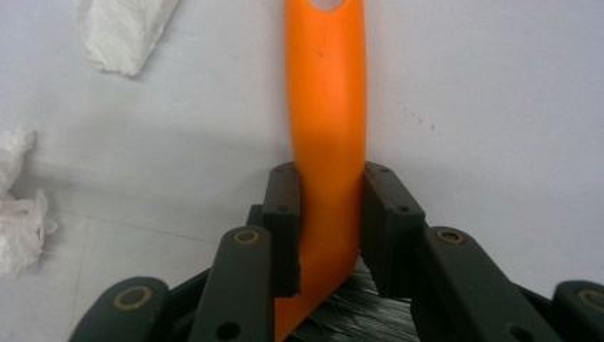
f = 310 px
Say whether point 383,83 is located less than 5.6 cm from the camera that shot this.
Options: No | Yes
No
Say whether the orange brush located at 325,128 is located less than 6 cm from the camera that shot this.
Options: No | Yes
No
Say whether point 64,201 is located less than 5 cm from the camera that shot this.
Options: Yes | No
No
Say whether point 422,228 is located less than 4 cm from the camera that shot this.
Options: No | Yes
No
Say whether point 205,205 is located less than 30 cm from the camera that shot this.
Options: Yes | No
Yes
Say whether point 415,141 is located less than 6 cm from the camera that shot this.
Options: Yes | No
No
